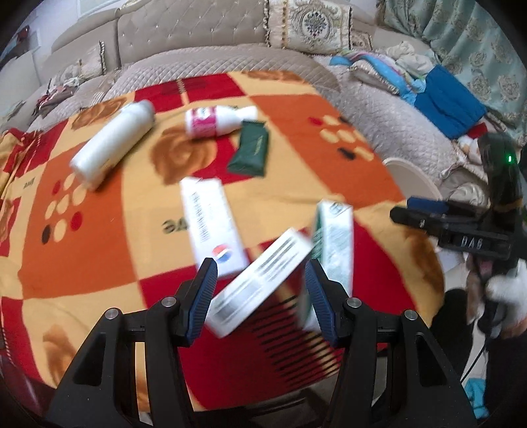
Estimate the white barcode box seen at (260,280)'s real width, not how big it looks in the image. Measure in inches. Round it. That'd be about 1 in.
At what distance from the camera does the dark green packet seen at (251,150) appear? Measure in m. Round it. Estimated at 0.26 m.
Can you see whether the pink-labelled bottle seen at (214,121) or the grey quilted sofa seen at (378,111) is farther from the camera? The grey quilted sofa.
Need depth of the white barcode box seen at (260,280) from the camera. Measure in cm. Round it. Somewhere near 15 cm.
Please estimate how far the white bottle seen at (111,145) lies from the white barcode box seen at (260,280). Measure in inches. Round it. Approximately 11 in.
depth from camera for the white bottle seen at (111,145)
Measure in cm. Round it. Depth: 22 cm.
